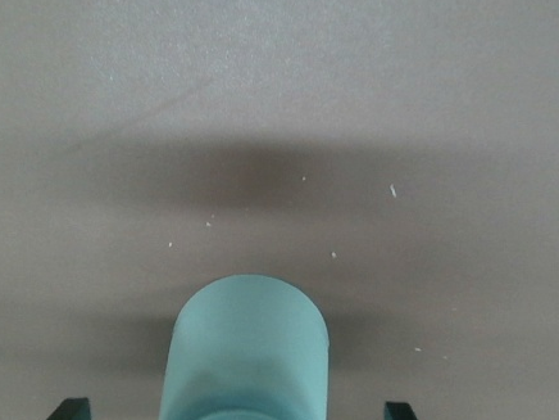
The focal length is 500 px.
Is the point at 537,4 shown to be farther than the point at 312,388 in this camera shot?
Yes

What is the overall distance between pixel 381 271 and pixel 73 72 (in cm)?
16.1

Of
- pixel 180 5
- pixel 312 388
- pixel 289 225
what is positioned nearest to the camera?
pixel 312 388

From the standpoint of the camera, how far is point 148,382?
0.794ft

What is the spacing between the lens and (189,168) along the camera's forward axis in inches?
8.64

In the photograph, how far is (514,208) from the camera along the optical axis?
226mm

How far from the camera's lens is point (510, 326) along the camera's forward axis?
0.783 ft

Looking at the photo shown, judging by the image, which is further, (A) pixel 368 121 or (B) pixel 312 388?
(A) pixel 368 121

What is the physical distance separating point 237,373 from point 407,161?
118 mm

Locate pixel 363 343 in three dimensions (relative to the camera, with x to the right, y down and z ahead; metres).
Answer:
(0.041, 0.065, 0.240)

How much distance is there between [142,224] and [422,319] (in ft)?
0.457

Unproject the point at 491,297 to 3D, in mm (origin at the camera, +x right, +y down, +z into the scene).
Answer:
(101, 42, 235)

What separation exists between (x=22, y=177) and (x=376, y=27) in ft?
0.544

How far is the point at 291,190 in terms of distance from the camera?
0.223 meters

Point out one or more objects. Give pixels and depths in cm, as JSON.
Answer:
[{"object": "mint cup", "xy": [241, 418], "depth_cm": 15.3}]

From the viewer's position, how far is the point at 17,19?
20.5 cm

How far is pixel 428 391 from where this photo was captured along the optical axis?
24.6 cm

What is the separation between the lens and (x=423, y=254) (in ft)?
0.755
